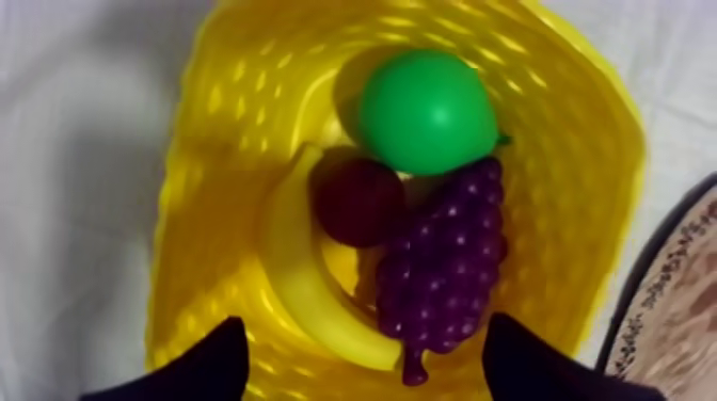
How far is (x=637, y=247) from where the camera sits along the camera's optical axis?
0.865 ft

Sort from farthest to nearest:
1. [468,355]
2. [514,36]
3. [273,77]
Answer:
[468,355], [273,77], [514,36]

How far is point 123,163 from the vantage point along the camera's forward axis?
0.248 m

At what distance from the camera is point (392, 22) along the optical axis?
0.181m

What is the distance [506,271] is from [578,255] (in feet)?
0.185

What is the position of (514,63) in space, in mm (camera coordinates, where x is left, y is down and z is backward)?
(-73, -66, -176)

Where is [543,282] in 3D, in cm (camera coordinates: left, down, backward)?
(-9.7, 4.1, -19.9)

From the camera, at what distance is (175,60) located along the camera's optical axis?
234mm

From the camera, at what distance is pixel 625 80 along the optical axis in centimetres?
23.8

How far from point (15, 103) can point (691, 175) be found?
1.776 ft

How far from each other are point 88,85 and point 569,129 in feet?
0.987

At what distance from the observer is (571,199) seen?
18.6 cm

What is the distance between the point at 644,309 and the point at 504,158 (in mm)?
180

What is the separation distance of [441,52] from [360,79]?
1.95 inches

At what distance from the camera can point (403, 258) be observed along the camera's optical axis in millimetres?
223

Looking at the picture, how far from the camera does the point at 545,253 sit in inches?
7.91

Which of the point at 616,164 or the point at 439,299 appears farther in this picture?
the point at 439,299

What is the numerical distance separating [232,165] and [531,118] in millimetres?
154

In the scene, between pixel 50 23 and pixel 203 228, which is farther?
pixel 50 23

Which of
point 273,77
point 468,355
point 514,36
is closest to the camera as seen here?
point 514,36

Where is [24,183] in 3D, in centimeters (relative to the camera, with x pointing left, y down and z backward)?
(26.8, -1.6, -25.1)

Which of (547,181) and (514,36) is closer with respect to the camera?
(514,36)

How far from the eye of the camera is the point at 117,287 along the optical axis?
0.877ft
